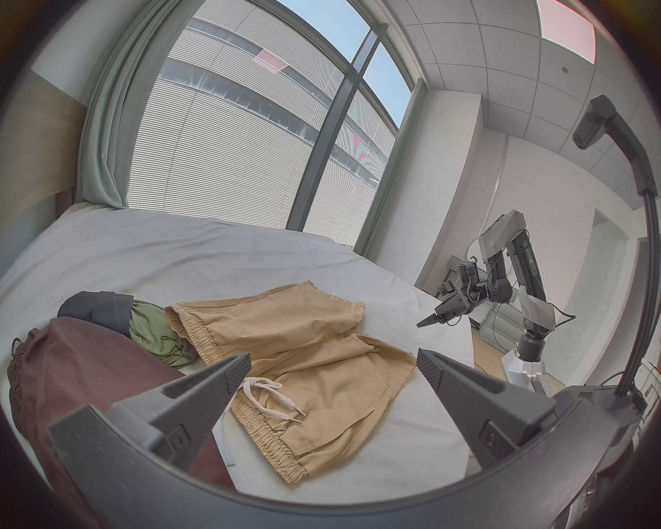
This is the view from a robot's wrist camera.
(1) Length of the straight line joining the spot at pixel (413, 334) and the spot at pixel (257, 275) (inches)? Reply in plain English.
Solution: They're about 22.1 inches apart.
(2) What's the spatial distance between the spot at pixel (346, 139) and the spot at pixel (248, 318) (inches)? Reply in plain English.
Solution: They're about 73.1 inches apart.
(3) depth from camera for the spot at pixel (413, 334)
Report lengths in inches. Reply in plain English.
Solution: 21.9 inches, roughly.
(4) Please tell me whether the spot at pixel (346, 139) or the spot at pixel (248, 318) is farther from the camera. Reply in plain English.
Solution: The spot at pixel (346, 139) is deeper.
